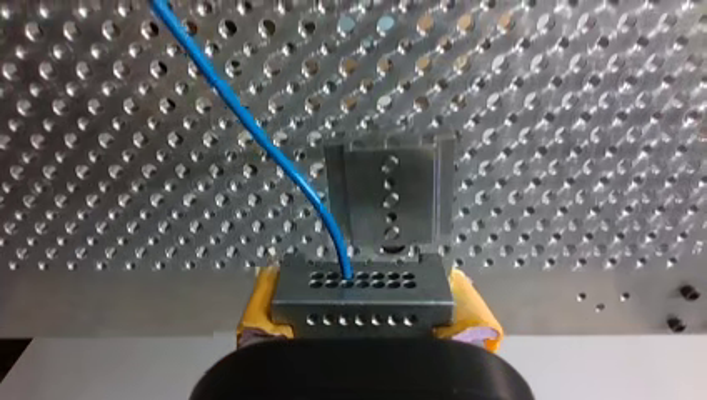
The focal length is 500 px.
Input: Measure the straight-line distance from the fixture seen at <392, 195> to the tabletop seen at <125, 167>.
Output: 19.6 centimetres
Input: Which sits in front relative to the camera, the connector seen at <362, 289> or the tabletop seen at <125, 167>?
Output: the connector
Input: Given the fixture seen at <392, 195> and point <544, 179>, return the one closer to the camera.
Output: the fixture seen at <392, 195>
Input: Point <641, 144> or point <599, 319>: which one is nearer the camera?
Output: point <641, 144>
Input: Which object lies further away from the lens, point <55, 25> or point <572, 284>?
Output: point <572, 284>
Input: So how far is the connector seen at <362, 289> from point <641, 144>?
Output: 24.4 centimetres
